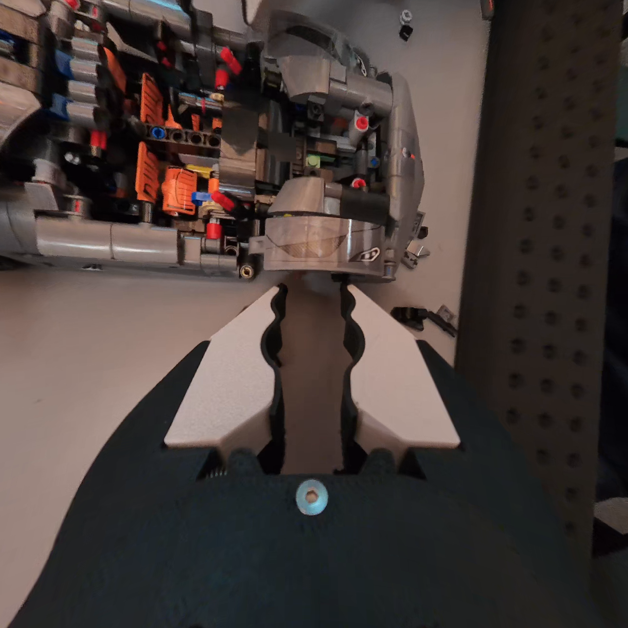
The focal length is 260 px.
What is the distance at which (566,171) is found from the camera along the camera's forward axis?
17.8cm

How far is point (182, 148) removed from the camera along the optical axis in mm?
125

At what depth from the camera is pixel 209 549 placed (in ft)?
0.140

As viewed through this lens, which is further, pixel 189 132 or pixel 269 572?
pixel 189 132

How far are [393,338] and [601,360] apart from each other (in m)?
0.180

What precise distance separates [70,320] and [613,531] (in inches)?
23.88

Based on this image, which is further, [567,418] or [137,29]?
[567,418]

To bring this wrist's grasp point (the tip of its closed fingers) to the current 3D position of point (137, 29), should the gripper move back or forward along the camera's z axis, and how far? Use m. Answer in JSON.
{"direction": "back", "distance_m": 0.032}

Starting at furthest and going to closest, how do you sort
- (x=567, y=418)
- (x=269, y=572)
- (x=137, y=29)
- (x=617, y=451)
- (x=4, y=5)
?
1. (x=617, y=451)
2. (x=567, y=418)
3. (x=137, y=29)
4. (x=4, y=5)
5. (x=269, y=572)

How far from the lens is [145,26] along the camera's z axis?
0.383 feet

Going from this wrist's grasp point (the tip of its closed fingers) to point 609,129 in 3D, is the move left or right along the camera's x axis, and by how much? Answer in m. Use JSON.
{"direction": "right", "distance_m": 0.208}

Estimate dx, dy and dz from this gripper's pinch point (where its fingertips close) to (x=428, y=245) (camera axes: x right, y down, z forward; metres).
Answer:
(0.078, -0.032, 0.029)

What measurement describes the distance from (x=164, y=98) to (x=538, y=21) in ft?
0.826

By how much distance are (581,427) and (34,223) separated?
30.4 centimetres

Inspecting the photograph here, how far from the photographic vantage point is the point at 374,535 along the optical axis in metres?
0.044

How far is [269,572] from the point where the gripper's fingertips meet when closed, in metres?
0.124

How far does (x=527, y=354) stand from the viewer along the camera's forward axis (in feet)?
0.540

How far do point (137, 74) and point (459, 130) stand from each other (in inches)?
7.89

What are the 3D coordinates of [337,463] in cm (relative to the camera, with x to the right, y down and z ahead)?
(1.4, 9.2, 16.2)

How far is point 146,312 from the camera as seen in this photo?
149mm

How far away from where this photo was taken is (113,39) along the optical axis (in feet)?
0.402

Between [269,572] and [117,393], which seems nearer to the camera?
[269,572]

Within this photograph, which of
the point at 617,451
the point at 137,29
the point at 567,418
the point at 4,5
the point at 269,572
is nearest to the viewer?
the point at 269,572

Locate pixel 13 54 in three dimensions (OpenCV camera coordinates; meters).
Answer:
(-0.098, -0.085, 0.086)

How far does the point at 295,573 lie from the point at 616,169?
0.368 meters

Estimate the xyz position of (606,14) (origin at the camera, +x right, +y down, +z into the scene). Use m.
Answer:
(0.213, -0.218, 0.192)

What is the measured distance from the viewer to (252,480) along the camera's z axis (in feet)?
0.169
